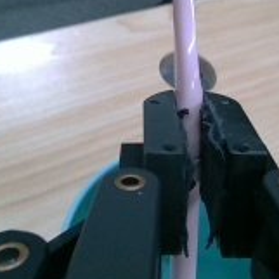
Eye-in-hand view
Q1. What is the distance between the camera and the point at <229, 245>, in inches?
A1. 3 in.

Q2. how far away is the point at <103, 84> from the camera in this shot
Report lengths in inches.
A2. 12 in.

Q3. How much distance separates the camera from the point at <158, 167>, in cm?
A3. 8 cm.

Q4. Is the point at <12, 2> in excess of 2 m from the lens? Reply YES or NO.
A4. NO.

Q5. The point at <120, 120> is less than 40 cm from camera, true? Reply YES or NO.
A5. YES.

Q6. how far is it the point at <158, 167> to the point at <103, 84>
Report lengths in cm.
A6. 23 cm.

